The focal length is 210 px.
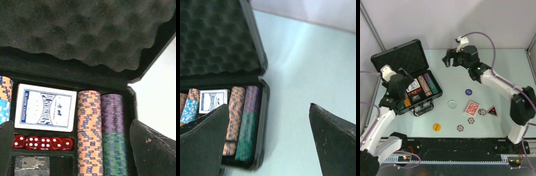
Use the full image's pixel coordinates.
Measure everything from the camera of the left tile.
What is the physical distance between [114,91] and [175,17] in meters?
0.148

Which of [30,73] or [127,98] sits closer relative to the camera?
[30,73]

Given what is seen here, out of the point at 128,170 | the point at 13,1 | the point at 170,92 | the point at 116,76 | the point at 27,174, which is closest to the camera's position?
the point at 13,1

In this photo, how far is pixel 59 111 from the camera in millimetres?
338

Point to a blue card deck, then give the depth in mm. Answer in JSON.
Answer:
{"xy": [46, 107], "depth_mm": 329}

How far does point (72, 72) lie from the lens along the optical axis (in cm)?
34.2

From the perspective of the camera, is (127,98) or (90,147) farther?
(127,98)

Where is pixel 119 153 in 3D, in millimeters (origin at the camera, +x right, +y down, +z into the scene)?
(50, 106, 344)

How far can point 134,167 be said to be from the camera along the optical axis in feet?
1.171

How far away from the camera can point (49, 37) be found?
0.305 metres

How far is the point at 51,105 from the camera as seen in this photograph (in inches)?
13.10

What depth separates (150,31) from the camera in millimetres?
338

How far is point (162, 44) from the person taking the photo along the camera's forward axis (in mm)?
346

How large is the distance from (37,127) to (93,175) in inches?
4.31

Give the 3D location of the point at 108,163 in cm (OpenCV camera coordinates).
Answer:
(3.2, 12.1, 34.0)

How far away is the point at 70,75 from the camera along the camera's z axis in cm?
34.3

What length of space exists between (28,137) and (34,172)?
54 millimetres

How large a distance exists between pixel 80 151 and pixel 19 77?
5.77 inches
